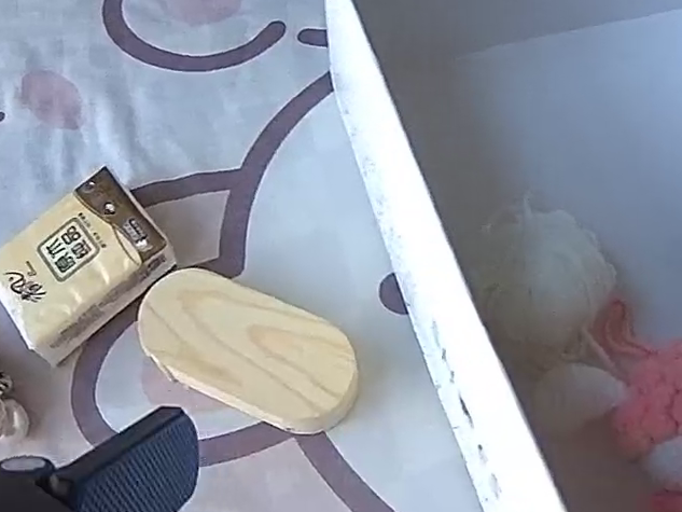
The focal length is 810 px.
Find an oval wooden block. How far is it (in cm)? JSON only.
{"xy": [246, 348], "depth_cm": 29.7}
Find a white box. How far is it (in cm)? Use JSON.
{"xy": [616, 37], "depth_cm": 41.0}
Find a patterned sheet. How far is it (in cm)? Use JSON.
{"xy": [131, 23], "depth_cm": 39.8}
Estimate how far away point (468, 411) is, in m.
0.259
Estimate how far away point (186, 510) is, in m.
0.286
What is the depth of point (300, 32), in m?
0.401
